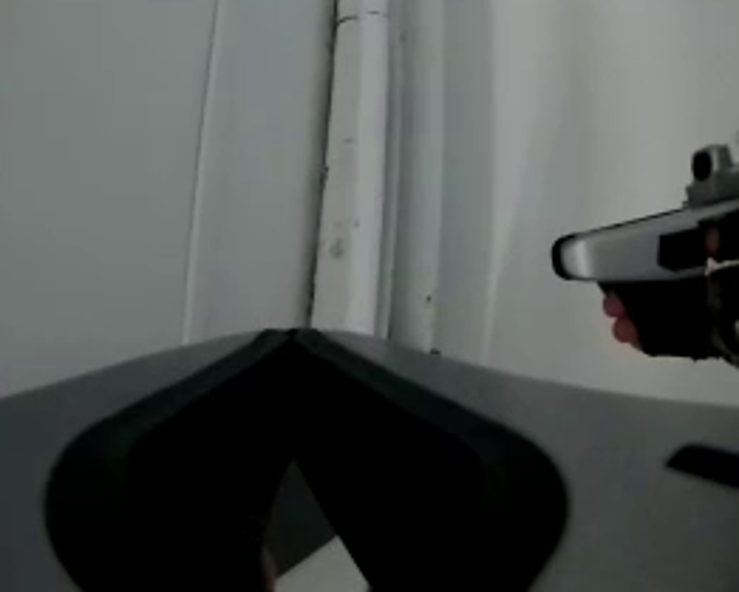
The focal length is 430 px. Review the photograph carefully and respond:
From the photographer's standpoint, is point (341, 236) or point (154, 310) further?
point (341, 236)

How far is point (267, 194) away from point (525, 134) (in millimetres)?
671

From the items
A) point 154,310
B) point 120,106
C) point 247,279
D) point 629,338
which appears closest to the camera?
point 629,338

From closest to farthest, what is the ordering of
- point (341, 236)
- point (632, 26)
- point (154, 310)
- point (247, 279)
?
point (154, 310) < point (247, 279) < point (341, 236) < point (632, 26)

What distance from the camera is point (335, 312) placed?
673 millimetres

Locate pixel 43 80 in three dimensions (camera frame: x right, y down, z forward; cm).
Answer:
(-29.3, -17.4, 27.9)

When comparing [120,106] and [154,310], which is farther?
[154,310]

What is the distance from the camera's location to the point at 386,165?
65.4cm

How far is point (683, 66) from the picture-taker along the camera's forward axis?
0.758m

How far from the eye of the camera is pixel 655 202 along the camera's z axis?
85.8cm

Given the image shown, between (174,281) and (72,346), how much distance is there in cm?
13.6

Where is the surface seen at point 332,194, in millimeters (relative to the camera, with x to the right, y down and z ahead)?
(-55, -154, 649)

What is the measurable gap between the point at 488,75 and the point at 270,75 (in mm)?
650

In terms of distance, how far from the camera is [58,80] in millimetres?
290

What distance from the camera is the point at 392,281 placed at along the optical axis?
2.649ft

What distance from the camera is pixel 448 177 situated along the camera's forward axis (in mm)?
1043

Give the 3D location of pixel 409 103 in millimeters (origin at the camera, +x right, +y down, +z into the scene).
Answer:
(84, -352, 750)

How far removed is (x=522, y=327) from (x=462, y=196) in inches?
13.25

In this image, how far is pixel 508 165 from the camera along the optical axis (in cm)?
97.9

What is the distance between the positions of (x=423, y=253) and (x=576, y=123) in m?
0.475

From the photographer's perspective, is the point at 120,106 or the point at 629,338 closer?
the point at 629,338

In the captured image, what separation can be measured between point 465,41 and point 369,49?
51.8 cm

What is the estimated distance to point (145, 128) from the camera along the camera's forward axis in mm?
385
